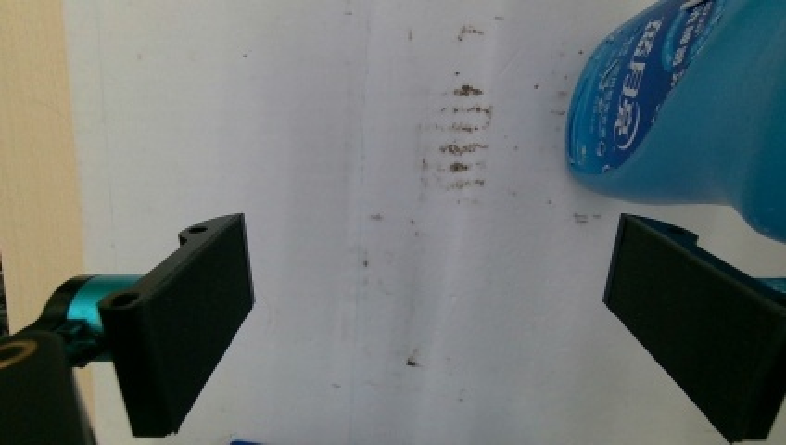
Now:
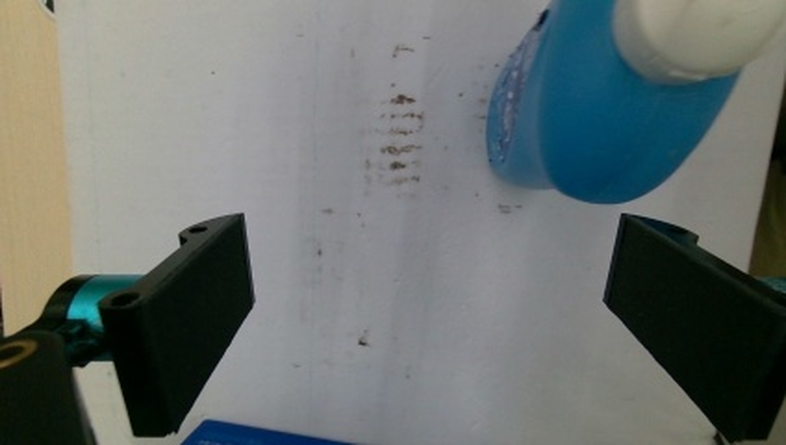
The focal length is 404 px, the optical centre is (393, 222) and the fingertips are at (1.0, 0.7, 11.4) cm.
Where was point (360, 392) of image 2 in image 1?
[407, 415]
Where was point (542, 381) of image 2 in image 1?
[611, 408]
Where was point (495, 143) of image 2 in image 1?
[589, 147]
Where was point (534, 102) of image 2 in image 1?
[723, 99]
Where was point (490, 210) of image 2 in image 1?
[564, 219]
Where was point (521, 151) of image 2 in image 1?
[662, 165]
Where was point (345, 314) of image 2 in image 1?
[393, 331]
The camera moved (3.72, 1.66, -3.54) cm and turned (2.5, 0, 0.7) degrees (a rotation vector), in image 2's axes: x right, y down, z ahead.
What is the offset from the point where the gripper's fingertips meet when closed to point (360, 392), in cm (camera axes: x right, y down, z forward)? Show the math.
In image 1: (407, 415)
Lens distortion: small
Corrected for the turn = (407, 415) rotated by (-2.5, 0, -0.7) degrees = (410, 437)
Parallax in x = 410 − 360 = 50 px
Pixels from centre = 410 − 393 = 17 px
Depth = (focal length × move right − pixels from centre × move ahead) / parallax = (404 × 3.72 − 17 × (-3.54)) / 50 = (1502.88 − (-60.18)) / 50 = 1563.06 / 50 = 31.3 cm
Right of the camera = (x − centre x) × depth / focal length = (360 − 393) × 31.3 / 404 = -2.6 cm
Down from the camera = (y − centre y) × depth / focal length = (392 − 222) × 31.3 / 404 = 13.2 cm
From the fingertips = (right, down, depth) − fingertips = (-2.6, 13.2, 31.3) − (1.0, 0.7, 11.4) = (-3.6, 12.5, 19.9) cm
Is that point where the fingertips would close? no
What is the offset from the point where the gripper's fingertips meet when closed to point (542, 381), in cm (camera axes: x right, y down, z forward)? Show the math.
In image 1: (611, 408)
Lens distortion: small
Corrected for the turn = (611, 408) rotated by (-2.5, 0, -0.7) degrees = (618, 427)
Parallax in x = 618 − 542 = 76 px
Pixels from centre = 618 − 393 = 225 px
Depth = (focal length × move right − pixels from centre × move ahead) / parallax = (404 × 3.72 − 225 × (-3.54)) / 76 = (1502.88 − (-796.5)) / 76 = 2299.38 / 76 = 30.3 cm
Right of the camera = (x − centre x) × depth / focal length = (542 − 393) × 30.3 / 404 = 11.2 cm
Down from the camera = (y − centre y) × depth / focal length = (381 − 222) × 30.3 / 404 = 11.9 cm
From the fingertips = (right, down, depth) − fingertips = (11.2, 11.9, 30.3) − (1.0, 0.7, 11.4) = (10.2, 11.2, 18.9) cm
Is that point where the fingertips would close? no
